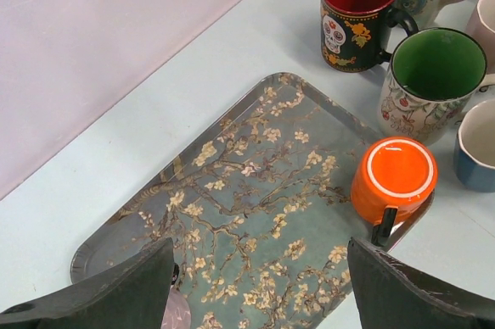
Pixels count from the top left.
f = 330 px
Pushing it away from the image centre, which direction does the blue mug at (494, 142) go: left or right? right
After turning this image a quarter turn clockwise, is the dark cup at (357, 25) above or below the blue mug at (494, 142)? above
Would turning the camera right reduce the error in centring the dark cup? yes
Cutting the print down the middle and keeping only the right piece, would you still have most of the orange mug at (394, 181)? yes
